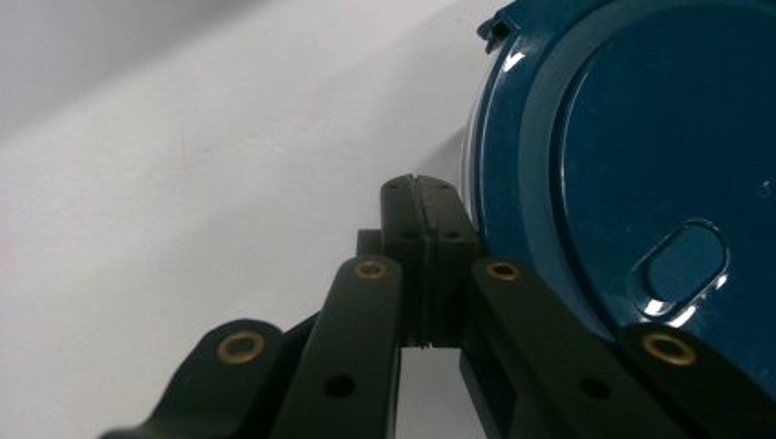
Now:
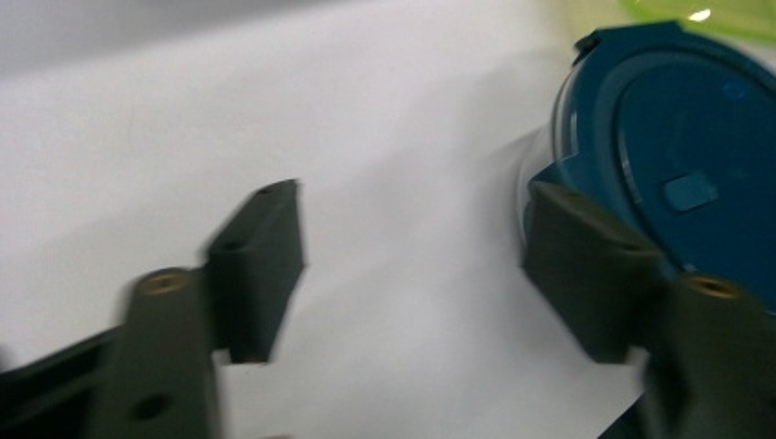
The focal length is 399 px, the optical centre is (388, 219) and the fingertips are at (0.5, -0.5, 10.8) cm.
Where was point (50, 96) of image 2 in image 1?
[93, 130]
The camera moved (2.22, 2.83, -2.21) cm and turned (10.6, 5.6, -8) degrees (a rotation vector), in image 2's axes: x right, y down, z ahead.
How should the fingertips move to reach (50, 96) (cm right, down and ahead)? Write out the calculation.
In image 1: (93, 130)
Lens distortion: small
With the camera's turn undone = (93, 130) rotated by (-10.6, -5.6, 8) degrees = (51, 157)
Parallax in y = 157 - 96 = 61 px
Pixels from centre = 157 - 219 = -62 px
Depth = (focal length * move down - pixels from centre * move ahead) / parallax = (399 * 2.83 - (-62) * (-2.21)) / 61 = (1129.17 - 137.02) / 61 = 992.15 / 61 = 16.3 cm
Right of the camera ≈ -14.0 cm
Down from the camera ≈ -5.1 cm
From the fingertips = (right, down, depth) - fingertips = (-14.0, -5.1, 16.3) - (0.5, -0.5, 10.8) = (-14.5, -4.6, 5.5) cm
Would closing now pinch that exact spot? no
